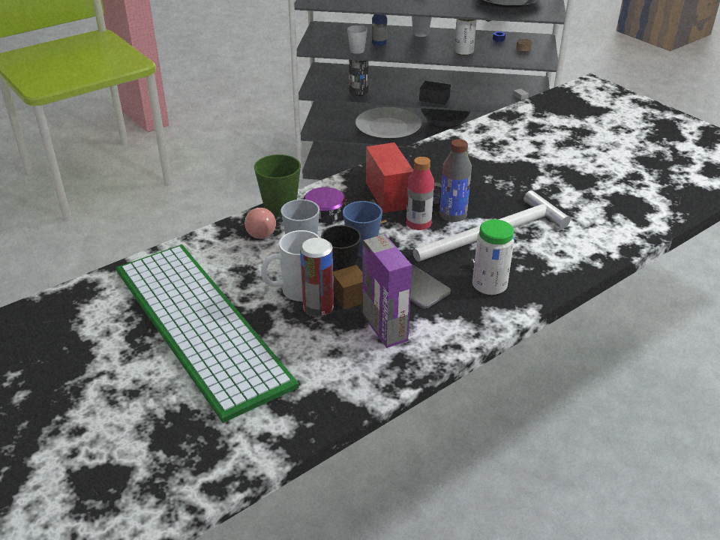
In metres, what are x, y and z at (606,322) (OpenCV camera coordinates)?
(0.720, 0.152, 2.373)

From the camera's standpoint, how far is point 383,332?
131.7 centimetres

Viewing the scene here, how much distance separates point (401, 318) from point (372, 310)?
6.1 cm

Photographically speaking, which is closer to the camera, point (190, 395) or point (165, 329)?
point (190, 395)

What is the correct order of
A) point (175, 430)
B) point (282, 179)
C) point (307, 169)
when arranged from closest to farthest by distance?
point (175, 430), point (282, 179), point (307, 169)

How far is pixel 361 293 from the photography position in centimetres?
139.9

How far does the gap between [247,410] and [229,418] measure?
0.098ft

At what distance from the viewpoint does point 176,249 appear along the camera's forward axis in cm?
150.9

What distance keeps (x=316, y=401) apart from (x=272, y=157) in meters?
0.59

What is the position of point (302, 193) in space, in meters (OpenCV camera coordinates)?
(-0.120, -0.159, 1.693)

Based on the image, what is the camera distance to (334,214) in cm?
159.9

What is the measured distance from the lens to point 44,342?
4.375 ft

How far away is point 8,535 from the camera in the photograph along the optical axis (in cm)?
104.7

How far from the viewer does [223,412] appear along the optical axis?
1194 mm

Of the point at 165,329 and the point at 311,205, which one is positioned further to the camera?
the point at 311,205

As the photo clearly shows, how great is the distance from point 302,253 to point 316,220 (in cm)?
16.0

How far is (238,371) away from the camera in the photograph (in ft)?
4.13
